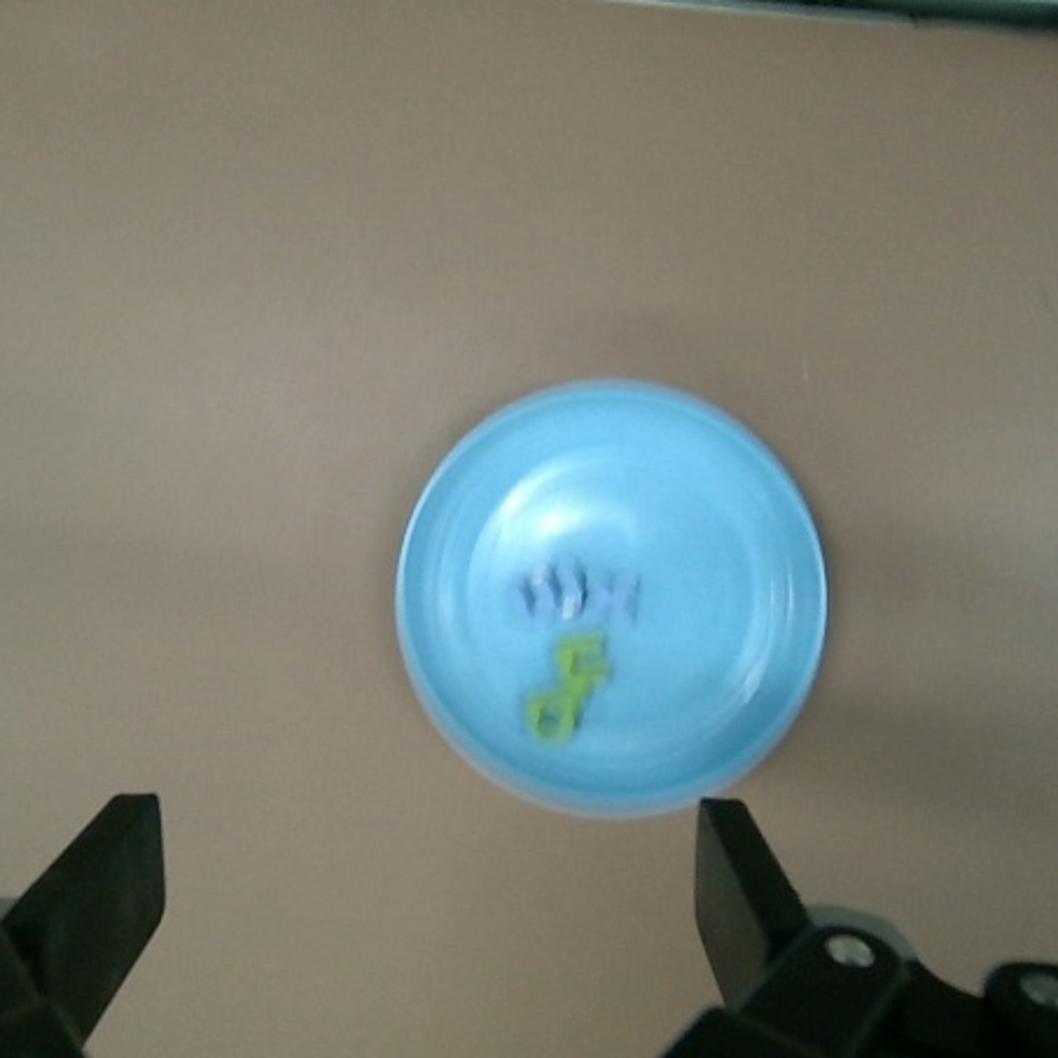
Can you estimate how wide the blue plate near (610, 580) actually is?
about 20.0 centimeters

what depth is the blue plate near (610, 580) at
about 44.2 centimeters

